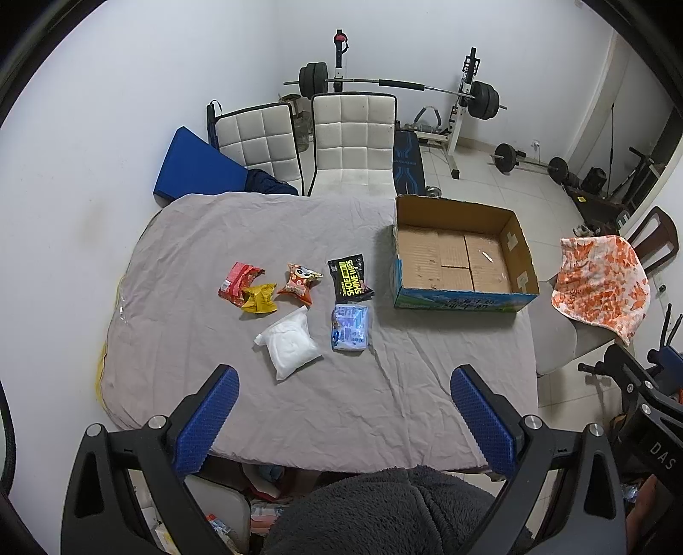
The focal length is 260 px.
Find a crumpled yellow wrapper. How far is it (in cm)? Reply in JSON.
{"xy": [258, 299], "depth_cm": 56.5}
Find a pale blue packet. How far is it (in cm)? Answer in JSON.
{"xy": [351, 327], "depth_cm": 53.9}
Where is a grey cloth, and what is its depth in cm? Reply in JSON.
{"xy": [342, 392], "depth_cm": 50.4}
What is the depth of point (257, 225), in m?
0.715
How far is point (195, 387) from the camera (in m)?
0.497
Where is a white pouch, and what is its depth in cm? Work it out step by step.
Position in the image: (288, 343)
Edge pixels: (277, 321), (304, 364)
Size in pixels = √((304 − 277)² + (364 − 321)²) = 51 px
Physical size ≈ 10.4 cm
Depth = focal length × physical size / size in pixels = 260 × 10.4 / 51 = 53.0 cm
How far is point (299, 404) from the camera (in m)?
0.492
